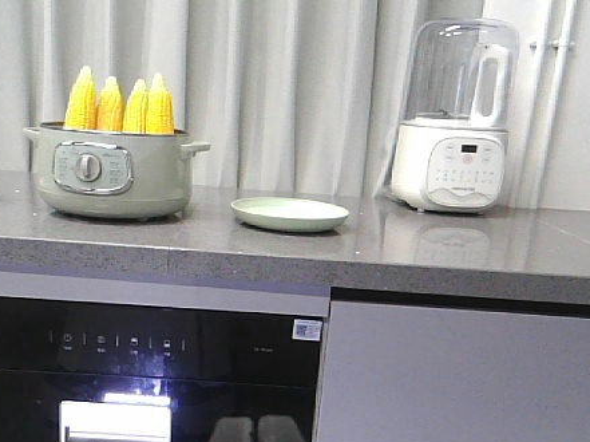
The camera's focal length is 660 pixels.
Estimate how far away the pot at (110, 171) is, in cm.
103.0
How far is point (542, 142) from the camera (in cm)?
146.1
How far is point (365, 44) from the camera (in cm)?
139.4
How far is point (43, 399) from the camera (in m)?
0.979
